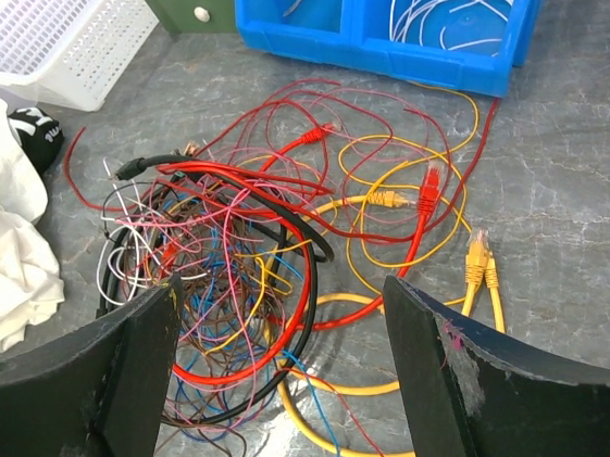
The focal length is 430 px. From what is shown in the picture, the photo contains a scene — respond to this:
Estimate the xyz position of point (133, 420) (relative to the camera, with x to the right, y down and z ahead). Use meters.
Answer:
(-0.042, 0.047, 0.100)

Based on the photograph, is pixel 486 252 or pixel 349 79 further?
pixel 349 79

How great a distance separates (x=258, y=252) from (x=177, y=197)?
0.124 m

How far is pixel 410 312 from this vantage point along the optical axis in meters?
0.120

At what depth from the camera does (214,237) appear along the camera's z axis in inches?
16.41

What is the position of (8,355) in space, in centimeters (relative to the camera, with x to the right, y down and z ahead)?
(-32.3, 13.9, 44.6)

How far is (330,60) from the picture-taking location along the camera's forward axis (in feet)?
1.527

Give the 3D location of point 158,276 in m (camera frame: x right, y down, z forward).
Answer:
(-0.150, 0.049, 0.429)

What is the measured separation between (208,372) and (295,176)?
0.209 metres

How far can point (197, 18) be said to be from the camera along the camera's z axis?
58.0 centimetres

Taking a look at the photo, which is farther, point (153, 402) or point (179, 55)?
point (179, 55)

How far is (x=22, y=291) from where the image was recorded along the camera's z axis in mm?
424

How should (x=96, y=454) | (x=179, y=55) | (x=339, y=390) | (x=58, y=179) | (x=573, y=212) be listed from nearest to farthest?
(x=96, y=454)
(x=339, y=390)
(x=573, y=212)
(x=58, y=179)
(x=179, y=55)

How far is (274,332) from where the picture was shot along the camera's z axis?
36.3cm

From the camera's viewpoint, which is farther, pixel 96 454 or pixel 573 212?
pixel 573 212

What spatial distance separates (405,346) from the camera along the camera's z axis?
0.126 metres

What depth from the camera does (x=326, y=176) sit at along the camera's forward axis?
430 millimetres

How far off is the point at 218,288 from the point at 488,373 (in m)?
0.343

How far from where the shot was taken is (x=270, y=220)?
41.1 cm

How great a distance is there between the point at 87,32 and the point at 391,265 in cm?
46.8

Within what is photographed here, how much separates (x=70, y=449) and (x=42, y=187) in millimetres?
560

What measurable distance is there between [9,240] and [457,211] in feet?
1.544

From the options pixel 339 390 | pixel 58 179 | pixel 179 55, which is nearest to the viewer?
pixel 339 390
